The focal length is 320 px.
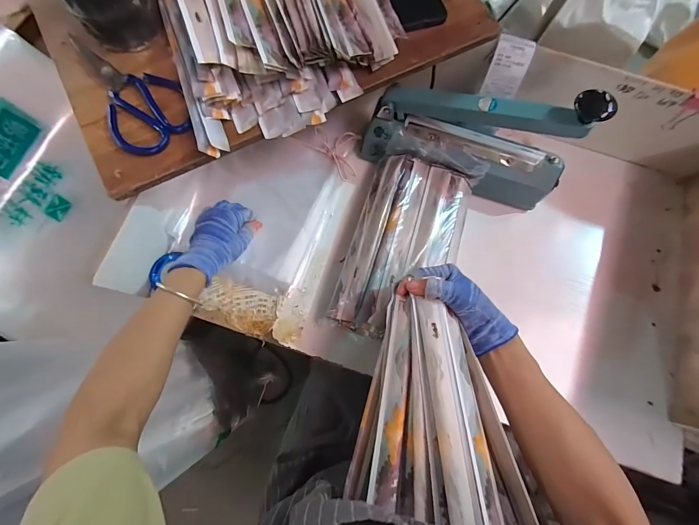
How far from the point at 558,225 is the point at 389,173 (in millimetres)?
288

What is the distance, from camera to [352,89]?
39.7 centimetres

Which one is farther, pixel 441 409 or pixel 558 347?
pixel 558 347

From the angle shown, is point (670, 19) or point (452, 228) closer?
point (452, 228)

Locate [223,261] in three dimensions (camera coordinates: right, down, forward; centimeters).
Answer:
(-16.8, -0.2, 42.3)

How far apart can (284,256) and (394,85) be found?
30.3cm

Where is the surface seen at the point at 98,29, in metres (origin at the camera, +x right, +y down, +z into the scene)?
(-0.300, -0.279, 0.378)

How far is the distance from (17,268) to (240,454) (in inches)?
26.29

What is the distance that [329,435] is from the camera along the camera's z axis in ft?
1.491

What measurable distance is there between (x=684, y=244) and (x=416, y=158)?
0.469 metres

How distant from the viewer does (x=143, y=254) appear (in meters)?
0.442

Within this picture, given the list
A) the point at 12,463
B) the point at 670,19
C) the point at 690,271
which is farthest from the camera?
the point at 670,19

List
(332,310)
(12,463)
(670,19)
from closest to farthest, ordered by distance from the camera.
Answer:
1. (12,463)
2. (332,310)
3. (670,19)

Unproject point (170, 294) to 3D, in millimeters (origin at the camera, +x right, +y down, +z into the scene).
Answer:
(-205, 36, 363)

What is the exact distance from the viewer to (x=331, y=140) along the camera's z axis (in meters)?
0.531

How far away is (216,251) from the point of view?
0.415 m

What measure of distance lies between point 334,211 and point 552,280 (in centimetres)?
37.7

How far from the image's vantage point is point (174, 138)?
1.241 feet

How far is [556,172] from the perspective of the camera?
0.478 metres

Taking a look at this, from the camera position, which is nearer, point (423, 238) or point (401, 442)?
point (401, 442)

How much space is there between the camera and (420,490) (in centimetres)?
29.2

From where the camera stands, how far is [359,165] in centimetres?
54.8

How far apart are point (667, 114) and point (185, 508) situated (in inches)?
48.52
